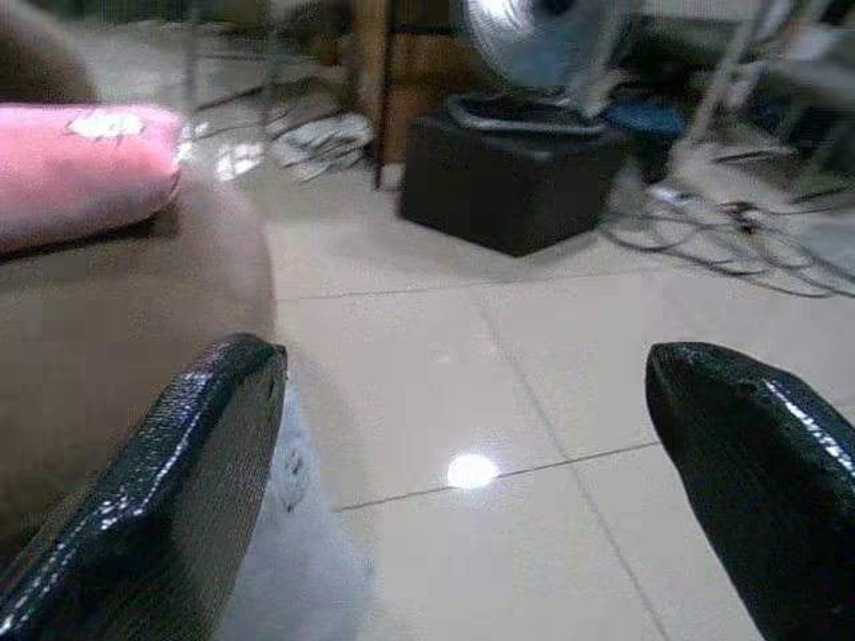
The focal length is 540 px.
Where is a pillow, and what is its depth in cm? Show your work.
Pixel: (84, 170)
Edges: (91, 107), (91, 234)
Span in the image = 234 - 107 = 127 px
Real span ≈ 14.4 cm
Distance = focal length · real span / span in the image = 540 · 14.4 / 127 = 61.2 cm
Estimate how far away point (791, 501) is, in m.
0.064
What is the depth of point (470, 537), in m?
0.832
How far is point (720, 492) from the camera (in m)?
0.079
